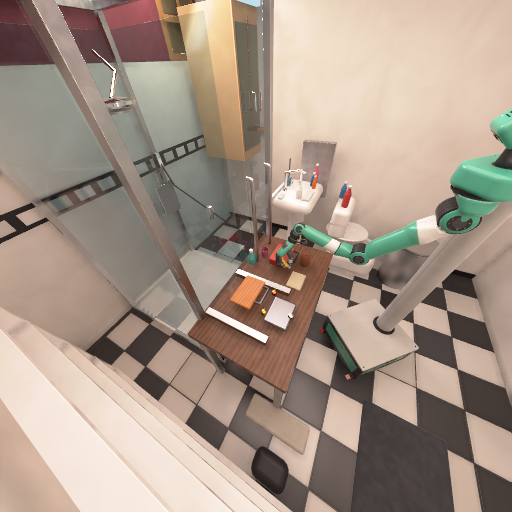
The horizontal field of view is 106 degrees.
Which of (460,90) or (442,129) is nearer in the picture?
(460,90)

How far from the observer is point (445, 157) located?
1676mm

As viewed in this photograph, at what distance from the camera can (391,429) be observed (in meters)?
1.350

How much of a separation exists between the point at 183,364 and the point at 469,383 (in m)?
2.365

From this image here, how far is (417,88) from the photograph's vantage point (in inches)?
59.09

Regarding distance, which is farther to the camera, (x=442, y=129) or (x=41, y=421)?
(x=442, y=129)

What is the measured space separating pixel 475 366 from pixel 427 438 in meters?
0.794

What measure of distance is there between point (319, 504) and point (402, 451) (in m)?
0.636

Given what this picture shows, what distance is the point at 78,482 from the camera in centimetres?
38.3

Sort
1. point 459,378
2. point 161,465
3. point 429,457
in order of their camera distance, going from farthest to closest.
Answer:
point 459,378 > point 429,457 > point 161,465

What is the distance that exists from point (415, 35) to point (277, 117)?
1156mm

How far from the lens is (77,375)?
0.793 meters

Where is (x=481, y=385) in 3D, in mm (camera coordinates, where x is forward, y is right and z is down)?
(1509, 1779, 1022)

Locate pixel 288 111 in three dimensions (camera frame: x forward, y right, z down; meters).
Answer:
(2.001, 0.340, -1.512)

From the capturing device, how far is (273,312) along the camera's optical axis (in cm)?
111.5

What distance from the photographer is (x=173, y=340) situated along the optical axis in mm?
1884

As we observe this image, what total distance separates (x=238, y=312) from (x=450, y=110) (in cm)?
222.4

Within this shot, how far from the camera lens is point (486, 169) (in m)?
0.630

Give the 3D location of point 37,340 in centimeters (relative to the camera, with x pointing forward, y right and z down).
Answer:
(90.9, -103.8, 40.1)

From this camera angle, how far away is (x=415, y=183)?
1892 millimetres

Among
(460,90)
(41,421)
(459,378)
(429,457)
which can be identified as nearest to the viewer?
(41,421)

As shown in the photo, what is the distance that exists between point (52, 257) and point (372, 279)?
9.991ft

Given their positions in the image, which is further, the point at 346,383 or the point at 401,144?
the point at 401,144
